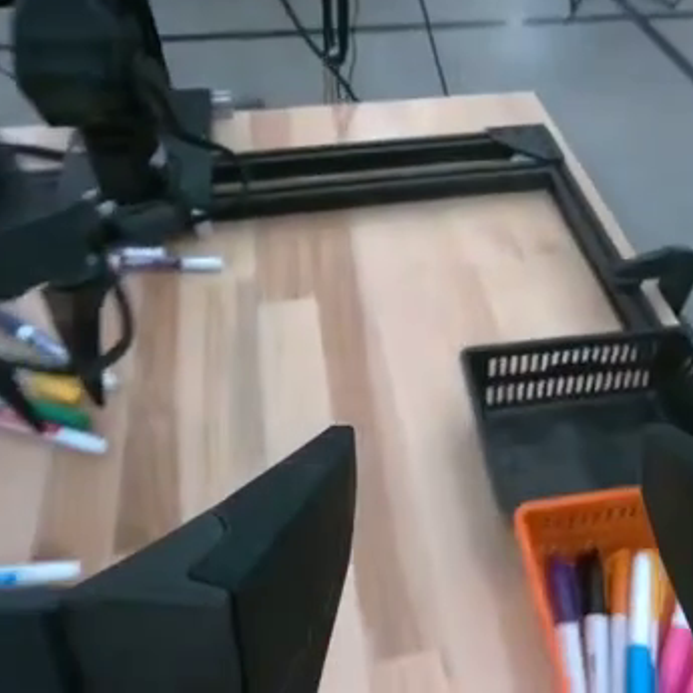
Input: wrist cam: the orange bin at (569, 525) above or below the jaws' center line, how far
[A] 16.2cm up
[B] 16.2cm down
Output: B
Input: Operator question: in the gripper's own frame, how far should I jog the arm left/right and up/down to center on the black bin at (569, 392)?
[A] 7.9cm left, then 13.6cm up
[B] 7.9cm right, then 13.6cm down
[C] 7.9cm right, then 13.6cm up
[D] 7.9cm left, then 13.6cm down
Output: B
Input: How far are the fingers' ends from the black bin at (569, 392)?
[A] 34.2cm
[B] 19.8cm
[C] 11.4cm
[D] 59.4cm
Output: A
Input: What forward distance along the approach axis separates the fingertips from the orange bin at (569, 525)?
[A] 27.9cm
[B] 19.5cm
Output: B
